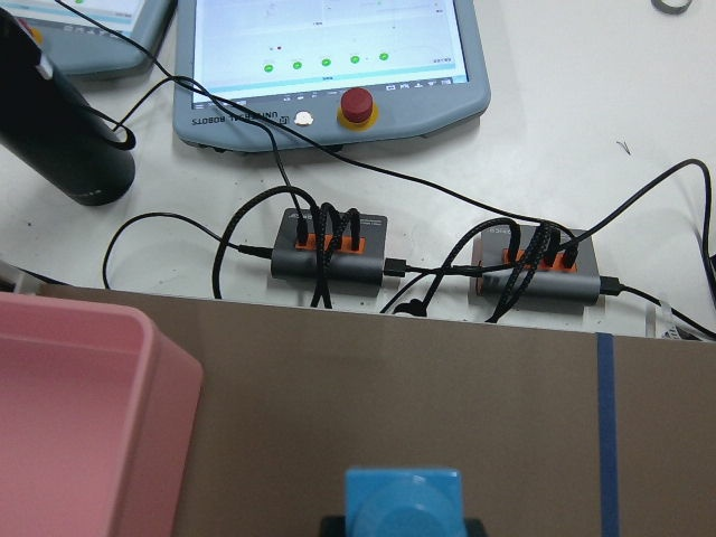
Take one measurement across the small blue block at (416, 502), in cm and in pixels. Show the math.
Physical size ≈ 3.2 cm
Opposite edges: (345, 502), (462, 502)
Apparent size = 462 − 345 = 117 px
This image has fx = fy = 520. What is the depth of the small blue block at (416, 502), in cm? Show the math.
Distance from the camera = focal length × physical size ÷ apparent size = 520 × 3.2 ÷ 117 = 14.2 cm
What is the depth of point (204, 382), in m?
0.326
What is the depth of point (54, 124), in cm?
38.6
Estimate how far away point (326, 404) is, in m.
0.319
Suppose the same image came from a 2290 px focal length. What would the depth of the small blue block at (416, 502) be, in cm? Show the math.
Distance from the camera = focal length × physical size ÷ apparent size = 2290 × 3.2 ÷ 117 = 62.6 cm
